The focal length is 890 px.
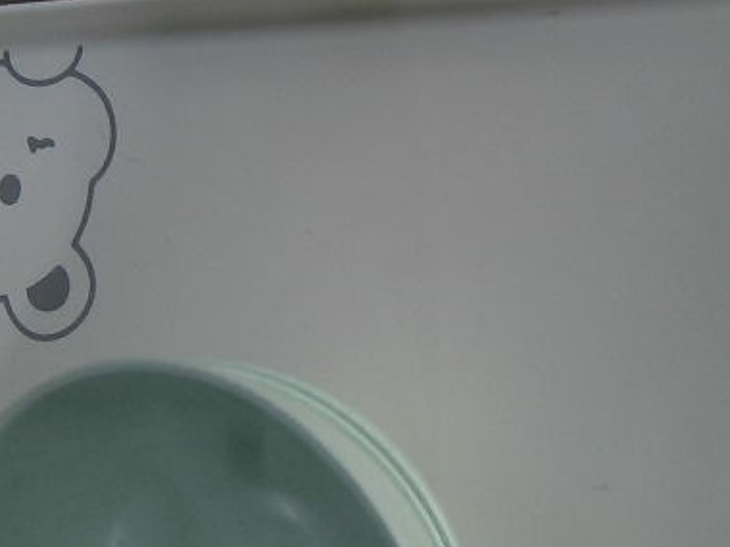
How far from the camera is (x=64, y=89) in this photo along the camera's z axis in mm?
292

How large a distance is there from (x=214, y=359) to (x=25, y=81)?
11.7 centimetres

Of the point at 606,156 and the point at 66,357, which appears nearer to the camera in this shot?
the point at 606,156

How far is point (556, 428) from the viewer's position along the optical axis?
9.86 inches

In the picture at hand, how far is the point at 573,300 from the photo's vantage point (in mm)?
251

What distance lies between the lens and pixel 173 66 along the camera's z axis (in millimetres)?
282

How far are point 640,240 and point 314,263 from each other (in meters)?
0.094

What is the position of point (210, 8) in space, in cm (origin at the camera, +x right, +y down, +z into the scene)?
(-4.9, -8.5, 27.7)

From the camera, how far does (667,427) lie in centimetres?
24.4

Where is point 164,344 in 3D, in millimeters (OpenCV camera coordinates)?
(-63, 22, 280)

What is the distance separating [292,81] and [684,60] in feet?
0.374

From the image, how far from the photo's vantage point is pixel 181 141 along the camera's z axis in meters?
0.281

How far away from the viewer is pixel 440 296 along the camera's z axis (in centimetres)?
25.9

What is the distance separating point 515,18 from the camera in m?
0.257

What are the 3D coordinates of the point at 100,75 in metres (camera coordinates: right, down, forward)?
(-0.088, -0.066, 0.289)

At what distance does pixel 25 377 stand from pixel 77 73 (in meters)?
0.102

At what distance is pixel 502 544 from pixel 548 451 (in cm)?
2.9

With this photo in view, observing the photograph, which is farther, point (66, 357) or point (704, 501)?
point (66, 357)

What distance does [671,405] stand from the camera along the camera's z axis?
0.799ft

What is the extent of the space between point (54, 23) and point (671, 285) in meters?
0.212
